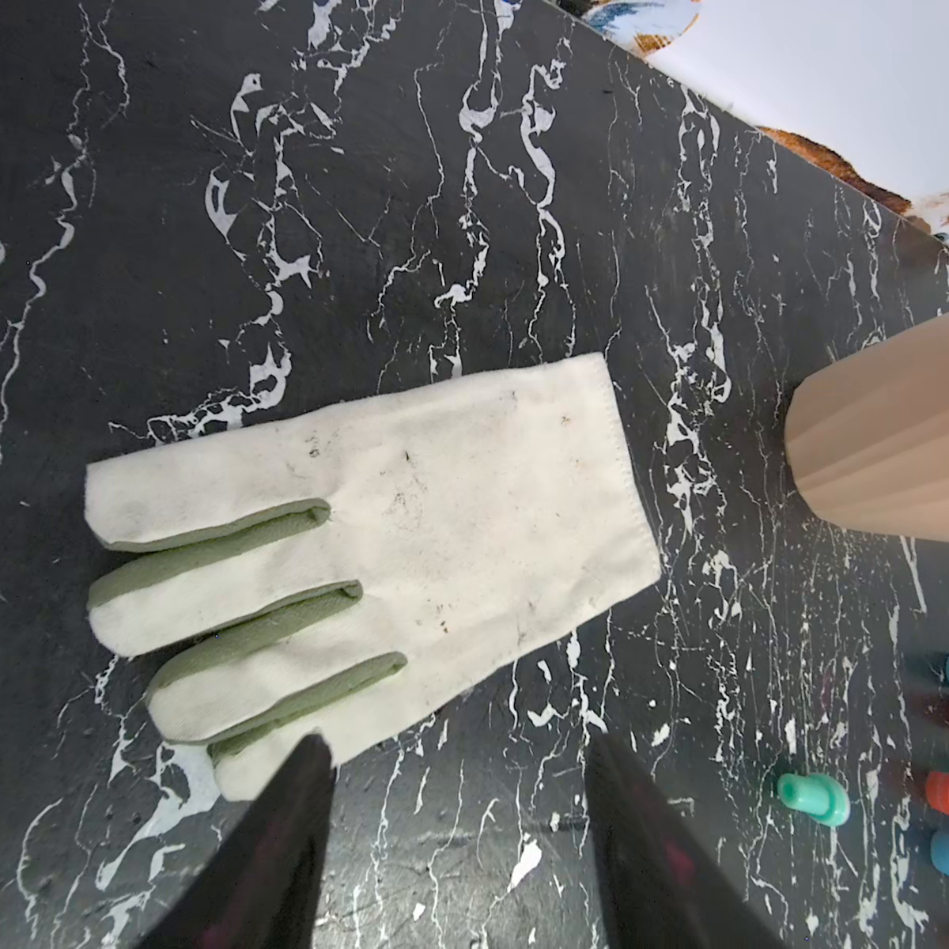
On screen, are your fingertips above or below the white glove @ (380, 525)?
Below.
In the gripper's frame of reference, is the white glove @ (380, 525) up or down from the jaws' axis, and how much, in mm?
41 mm down.
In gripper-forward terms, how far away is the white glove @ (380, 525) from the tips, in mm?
135 mm.
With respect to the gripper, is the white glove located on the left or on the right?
Left.
